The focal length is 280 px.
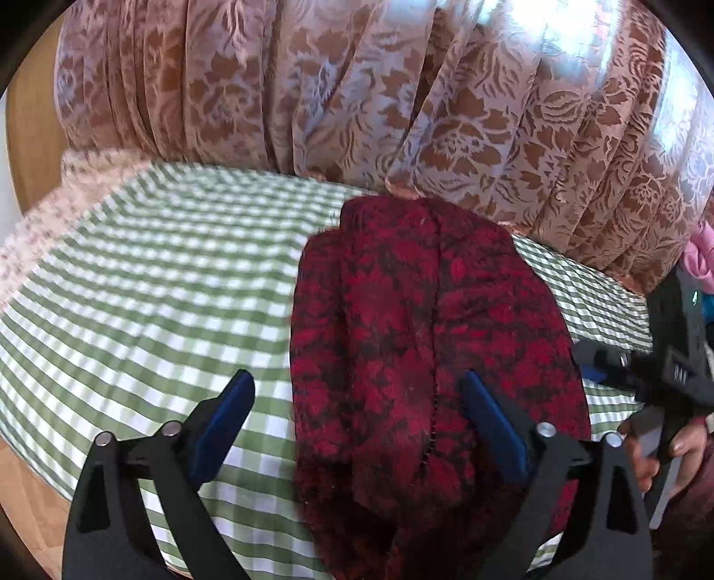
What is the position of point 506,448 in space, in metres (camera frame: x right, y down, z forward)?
(0.047, 0.047, 0.067)

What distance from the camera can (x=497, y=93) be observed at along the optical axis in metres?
0.329

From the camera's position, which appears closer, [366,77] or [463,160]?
[366,77]

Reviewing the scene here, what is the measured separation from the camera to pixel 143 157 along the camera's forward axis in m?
0.426

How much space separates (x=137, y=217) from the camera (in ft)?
0.989

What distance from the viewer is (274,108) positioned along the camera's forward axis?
37.5cm

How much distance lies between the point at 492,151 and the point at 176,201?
1.808 ft

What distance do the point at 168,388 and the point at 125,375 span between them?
0.146 ft

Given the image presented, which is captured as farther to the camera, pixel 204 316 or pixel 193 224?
pixel 193 224

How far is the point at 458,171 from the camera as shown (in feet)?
1.533

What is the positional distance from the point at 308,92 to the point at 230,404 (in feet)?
1.467

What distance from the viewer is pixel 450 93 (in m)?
0.342

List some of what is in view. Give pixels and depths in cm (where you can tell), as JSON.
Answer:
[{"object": "green checked cloth", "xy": [147, 285], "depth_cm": 23.6}, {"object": "floral lace curtain", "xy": [402, 111]}]

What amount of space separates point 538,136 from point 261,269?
1.789ft

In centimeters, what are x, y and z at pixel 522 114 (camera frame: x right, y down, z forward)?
(29.5, -32.6, 33.9)

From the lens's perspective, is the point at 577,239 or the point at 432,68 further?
the point at 577,239

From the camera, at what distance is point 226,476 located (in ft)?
0.439

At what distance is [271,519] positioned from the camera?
0.122 m
